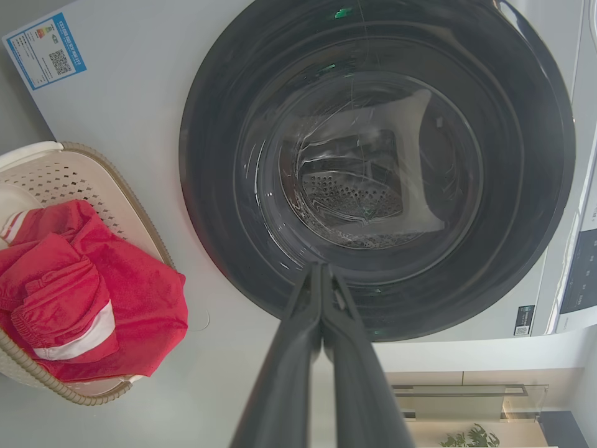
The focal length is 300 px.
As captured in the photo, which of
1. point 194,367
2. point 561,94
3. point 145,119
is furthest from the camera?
point 194,367

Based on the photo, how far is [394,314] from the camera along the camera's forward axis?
41.3 cm

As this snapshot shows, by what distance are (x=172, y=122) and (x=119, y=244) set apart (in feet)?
0.564

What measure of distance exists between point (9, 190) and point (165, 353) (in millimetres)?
261

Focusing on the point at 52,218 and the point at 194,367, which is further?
the point at 194,367

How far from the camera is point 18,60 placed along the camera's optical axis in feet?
1.152

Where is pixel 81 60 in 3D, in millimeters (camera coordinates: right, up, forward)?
(-236, 178, 342)

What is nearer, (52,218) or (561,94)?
(561,94)

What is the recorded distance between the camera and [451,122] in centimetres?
32.7

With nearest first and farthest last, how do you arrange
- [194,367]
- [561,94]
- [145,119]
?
[561,94], [145,119], [194,367]

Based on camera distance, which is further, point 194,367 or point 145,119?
point 194,367

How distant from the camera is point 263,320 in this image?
474 mm

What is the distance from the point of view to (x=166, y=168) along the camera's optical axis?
1.257ft

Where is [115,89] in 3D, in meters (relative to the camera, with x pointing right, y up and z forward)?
(-0.203, 0.150, 0.350)

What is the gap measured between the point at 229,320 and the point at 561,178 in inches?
18.44

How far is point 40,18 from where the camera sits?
330mm

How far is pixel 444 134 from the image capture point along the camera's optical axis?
13.53 inches

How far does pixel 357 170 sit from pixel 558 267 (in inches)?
11.29

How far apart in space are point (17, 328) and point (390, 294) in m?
0.433

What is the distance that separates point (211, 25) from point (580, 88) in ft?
1.196

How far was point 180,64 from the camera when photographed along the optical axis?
0.332 meters

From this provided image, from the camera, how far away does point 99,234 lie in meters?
0.392

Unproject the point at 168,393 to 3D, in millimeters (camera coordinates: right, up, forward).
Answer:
(-272, -356, 625)
